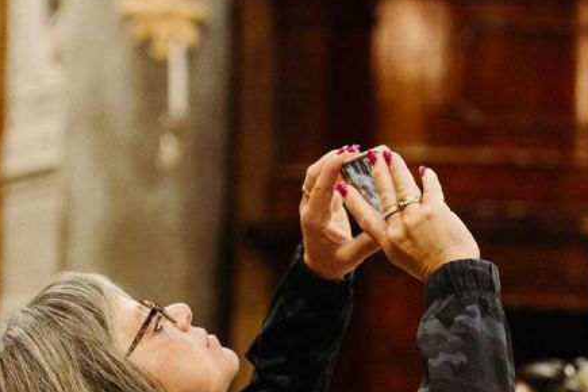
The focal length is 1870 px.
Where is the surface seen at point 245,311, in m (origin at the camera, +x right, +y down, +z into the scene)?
(-0.20, 0.48, 7.70)

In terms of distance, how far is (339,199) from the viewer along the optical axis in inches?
100

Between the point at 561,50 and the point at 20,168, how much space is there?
8.04 ft

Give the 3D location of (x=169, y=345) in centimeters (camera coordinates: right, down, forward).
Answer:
(-16, 19, 234)

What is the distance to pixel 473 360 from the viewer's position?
2.10m

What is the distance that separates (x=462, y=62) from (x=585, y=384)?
152 inches

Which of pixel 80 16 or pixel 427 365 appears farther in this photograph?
pixel 80 16

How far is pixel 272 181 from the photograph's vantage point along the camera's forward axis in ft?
25.3

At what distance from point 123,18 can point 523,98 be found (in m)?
1.61

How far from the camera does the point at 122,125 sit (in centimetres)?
735

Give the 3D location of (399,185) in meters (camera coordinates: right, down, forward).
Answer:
(0.13, -0.01, 2.26)

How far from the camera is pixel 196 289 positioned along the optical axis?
24.2 feet

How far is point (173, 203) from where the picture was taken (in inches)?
290

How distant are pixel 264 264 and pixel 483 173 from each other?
0.99 meters

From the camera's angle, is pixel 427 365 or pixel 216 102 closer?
pixel 427 365

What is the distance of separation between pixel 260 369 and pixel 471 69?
4668mm

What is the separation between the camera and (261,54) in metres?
7.84

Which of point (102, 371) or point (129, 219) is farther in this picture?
point (129, 219)

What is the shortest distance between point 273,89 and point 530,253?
1.30 m

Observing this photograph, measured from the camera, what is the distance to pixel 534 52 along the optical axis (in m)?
7.41

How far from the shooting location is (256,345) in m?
2.87
